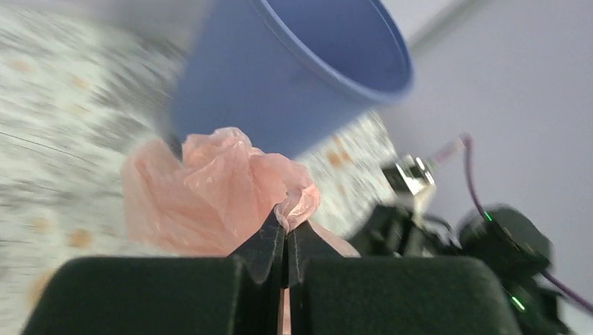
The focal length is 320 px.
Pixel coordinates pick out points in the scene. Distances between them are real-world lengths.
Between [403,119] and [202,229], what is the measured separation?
2.666ft

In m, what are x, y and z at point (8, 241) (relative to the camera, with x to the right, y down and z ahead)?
(-0.278, 0.072, 0.306)

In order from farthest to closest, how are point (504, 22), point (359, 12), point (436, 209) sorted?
point (436, 209) > point (504, 22) > point (359, 12)

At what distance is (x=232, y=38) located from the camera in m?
0.29

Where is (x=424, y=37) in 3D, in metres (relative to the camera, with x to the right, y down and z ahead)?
(0.325, -0.331, 0.821)

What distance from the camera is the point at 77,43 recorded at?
0.44m

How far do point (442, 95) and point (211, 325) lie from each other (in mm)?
887

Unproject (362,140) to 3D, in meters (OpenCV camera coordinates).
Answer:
(0.154, -0.063, 0.762)

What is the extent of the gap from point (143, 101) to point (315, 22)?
271 mm

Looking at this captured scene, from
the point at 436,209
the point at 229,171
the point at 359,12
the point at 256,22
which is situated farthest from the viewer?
the point at 436,209

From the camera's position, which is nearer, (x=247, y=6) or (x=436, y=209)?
(x=247, y=6)

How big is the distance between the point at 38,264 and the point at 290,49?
1.043 feet

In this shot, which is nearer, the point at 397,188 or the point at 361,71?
the point at 397,188

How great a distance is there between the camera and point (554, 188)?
65.3 centimetres

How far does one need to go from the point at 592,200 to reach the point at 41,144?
89.1 centimetres

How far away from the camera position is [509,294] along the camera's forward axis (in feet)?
1.07

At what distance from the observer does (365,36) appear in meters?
0.44

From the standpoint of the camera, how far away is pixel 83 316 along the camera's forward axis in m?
0.03

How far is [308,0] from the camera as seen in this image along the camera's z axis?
17.26 inches

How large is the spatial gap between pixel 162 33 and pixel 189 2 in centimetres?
7.0

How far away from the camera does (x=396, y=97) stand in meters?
0.32

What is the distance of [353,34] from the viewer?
17.53 inches

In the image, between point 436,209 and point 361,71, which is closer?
point 361,71
